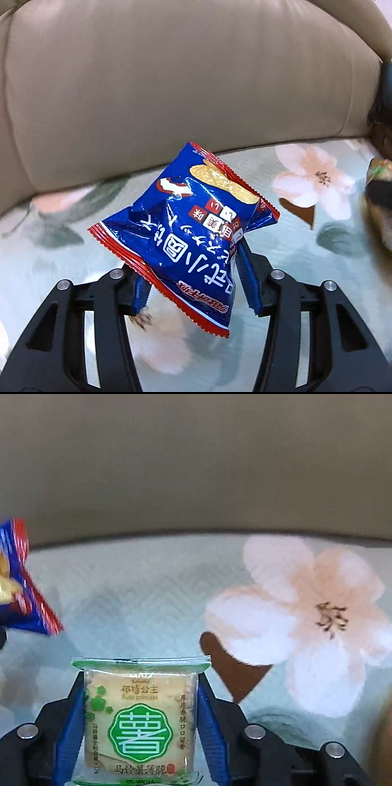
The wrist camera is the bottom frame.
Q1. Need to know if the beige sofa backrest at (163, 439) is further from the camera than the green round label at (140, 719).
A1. Yep.

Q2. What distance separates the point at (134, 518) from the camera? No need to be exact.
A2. Approximately 27 centimeters.

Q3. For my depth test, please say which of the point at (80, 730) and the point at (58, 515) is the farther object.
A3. The point at (58, 515) is the more distant one.

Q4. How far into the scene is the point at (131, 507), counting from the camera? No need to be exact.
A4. About 26 centimeters.

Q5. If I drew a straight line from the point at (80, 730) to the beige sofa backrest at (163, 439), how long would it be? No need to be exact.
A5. Estimated: 22 centimeters.

